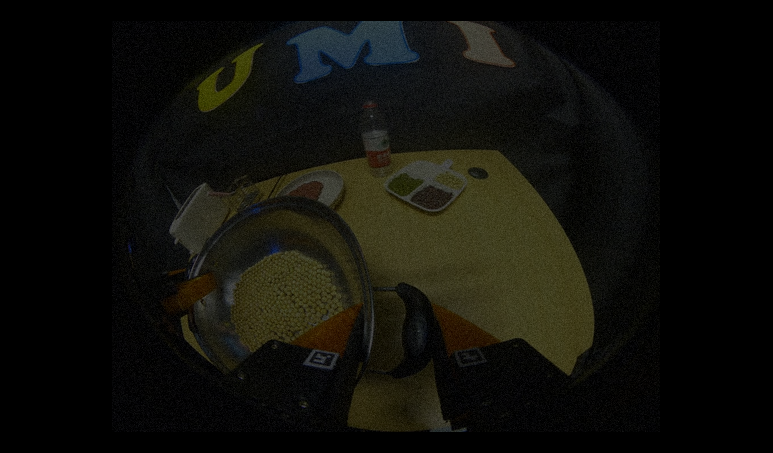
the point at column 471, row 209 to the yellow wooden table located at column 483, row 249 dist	10.4 centimetres.
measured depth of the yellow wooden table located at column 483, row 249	27.5 centimetres.
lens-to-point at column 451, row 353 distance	6.3 centimetres.
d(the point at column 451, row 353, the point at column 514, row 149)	66.4 centimetres.
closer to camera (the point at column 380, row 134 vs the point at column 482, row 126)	The point at column 380, row 134.
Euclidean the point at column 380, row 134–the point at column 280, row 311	41.4 centimetres.
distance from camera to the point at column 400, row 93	36.4 centimetres.
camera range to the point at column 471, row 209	33.8 centimetres.
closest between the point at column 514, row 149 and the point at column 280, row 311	The point at column 280, row 311.
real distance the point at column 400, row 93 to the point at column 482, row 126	26.6 centimetres.
